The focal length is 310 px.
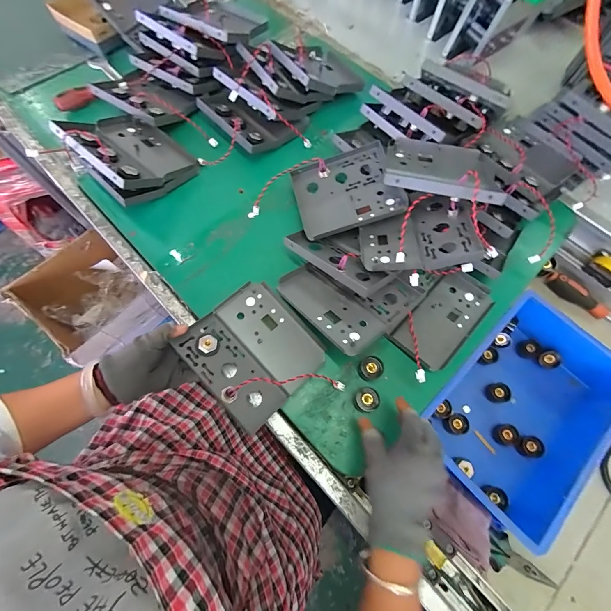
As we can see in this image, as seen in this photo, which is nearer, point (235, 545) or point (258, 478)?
point (235, 545)

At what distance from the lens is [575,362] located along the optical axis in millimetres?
485

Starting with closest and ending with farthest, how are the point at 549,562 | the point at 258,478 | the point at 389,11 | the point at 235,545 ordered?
the point at 235,545
the point at 549,562
the point at 258,478
the point at 389,11

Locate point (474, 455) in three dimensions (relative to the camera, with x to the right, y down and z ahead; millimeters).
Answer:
(258, 229, 467)

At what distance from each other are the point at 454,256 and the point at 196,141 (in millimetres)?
491

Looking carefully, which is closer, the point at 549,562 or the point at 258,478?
the point at 549,562

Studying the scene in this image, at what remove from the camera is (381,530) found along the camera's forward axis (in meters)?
0.284

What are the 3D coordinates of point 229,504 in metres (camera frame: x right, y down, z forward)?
(-0.099, 0.260, 0.401)

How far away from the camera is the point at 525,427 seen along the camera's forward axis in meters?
0.476

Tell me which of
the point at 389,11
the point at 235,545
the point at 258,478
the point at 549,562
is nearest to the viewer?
the point at 235,545

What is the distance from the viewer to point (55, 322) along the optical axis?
34.23 inches

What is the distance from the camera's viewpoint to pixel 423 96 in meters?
0.538

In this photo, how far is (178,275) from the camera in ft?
1.577

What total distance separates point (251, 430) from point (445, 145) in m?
0.525

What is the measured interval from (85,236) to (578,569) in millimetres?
1182

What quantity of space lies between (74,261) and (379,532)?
92.3 cm

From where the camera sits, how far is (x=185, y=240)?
19.58 inches

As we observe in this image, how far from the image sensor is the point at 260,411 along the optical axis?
386mm

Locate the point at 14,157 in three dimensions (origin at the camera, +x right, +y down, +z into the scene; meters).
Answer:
(-0.592, -0.301, 0.624)

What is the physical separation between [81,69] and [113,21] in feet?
0.387

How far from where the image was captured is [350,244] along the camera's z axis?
0.484 metres

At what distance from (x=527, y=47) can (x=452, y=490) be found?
0.981 meters

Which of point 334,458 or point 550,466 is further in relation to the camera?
point 550,466
